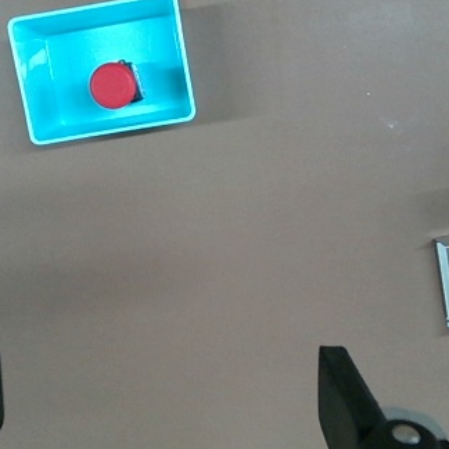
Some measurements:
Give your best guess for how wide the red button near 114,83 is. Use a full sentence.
In reality, the red button near 114,83 is 1.5 in wide.
